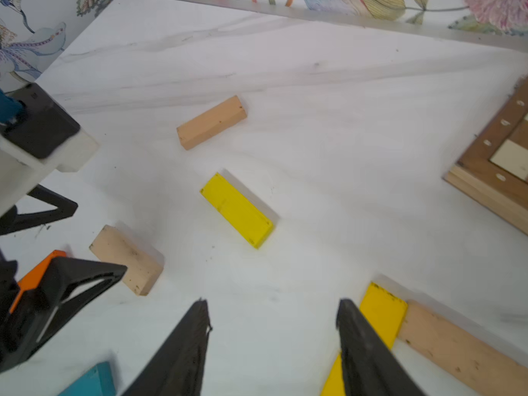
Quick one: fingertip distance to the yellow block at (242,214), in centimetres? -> 16.9 cm
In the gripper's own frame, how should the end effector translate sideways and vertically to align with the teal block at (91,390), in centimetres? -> 15.4 cm left / 16.9 cm down
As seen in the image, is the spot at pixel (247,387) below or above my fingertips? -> Below
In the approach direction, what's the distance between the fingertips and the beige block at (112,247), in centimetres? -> 14.9 cm
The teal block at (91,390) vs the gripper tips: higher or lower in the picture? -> Lower
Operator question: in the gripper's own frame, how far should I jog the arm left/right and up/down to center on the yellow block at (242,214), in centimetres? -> 3.1 cm left / 6.7 cm down
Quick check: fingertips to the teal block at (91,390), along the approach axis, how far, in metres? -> 0.054 m
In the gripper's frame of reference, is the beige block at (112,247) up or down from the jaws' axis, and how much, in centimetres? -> 10.5 cm down
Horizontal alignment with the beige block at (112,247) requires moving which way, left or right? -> Left
